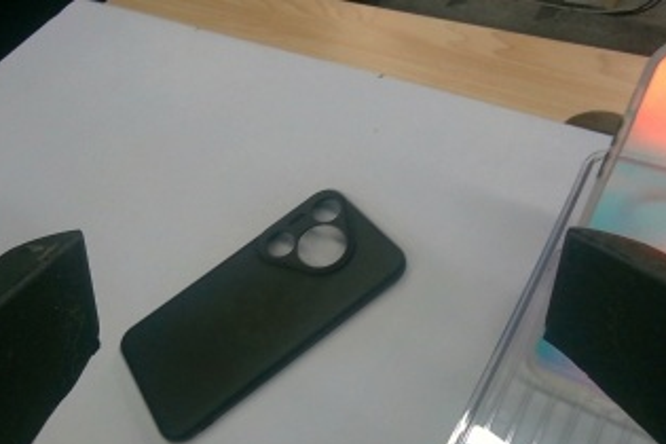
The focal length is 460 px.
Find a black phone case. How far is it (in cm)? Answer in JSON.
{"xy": [206, 347], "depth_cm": 25.6}
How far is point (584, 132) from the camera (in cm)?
28.1
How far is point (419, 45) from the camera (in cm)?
38.8
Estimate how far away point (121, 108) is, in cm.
40.5
